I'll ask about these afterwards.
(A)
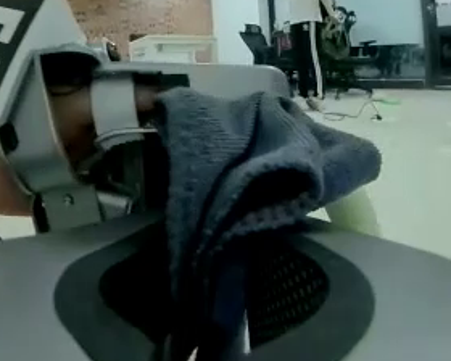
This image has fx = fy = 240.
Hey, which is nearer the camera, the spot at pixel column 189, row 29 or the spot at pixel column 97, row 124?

the spot at pixel column 97, row 124

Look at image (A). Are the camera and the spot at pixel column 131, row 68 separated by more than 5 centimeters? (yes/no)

yes

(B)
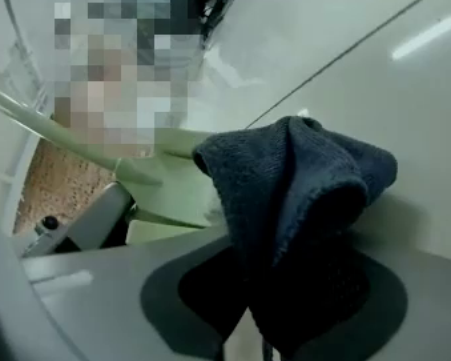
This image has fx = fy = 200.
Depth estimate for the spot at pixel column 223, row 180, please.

8.4 centimeters

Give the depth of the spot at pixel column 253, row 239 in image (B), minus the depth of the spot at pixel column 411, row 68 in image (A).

-233.2 centimeters

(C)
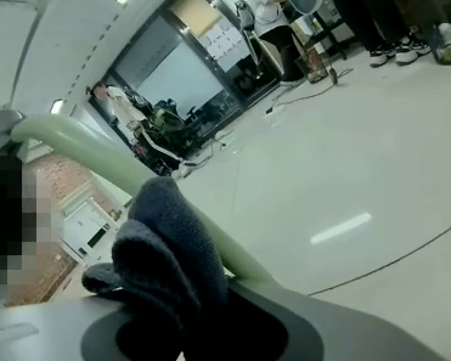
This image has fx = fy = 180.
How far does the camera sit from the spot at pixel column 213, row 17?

254.9 centimeters

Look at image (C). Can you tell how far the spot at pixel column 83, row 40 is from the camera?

219.2 centimeters

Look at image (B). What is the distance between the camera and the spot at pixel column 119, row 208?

16.2 centimeters

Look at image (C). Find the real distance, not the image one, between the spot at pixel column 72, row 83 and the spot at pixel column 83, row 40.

101.1 centimeters

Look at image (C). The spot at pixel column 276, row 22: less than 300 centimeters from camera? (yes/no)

yes

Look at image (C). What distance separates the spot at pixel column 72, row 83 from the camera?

279.3 centimeters

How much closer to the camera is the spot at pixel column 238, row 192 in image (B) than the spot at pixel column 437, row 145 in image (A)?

86.1 centimeters

